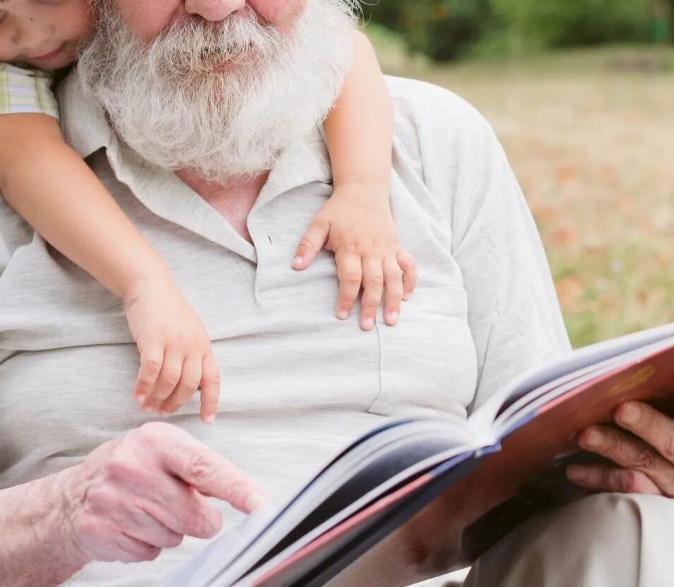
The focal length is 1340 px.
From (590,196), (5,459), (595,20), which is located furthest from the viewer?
(595,20)

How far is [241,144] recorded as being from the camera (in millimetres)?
2081

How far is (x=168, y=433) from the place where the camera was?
1.44 metres

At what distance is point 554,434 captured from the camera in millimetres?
1591

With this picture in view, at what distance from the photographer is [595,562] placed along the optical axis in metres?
1.67

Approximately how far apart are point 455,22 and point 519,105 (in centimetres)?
1269

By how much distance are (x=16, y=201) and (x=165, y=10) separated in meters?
0.36

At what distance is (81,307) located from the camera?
78.7 inches

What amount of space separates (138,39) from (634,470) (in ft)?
3.21

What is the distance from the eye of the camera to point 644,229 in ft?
23.5

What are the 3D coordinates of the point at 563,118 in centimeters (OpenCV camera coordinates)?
(193, -150, 1142)

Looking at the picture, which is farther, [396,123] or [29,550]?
[396,123]

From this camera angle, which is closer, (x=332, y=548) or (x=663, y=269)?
(x=332, y=548)

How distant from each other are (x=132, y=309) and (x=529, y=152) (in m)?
7.72

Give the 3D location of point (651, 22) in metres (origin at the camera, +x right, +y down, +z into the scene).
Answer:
(6.55, -5.64, 27.81)

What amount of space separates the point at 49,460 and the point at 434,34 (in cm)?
2351

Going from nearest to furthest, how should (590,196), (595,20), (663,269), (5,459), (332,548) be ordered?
1. (332,548)
2. (5,459)
3. (663,269)
4. (590,196)
5. (595,20)

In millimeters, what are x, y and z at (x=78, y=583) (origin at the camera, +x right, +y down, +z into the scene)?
(-365, 410, 1894)

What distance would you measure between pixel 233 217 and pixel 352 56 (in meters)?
0.37

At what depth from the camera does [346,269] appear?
6.61 ft

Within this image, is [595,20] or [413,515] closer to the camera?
[413,515]

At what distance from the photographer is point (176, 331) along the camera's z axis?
185 cm

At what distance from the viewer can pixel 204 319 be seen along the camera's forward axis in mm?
2002
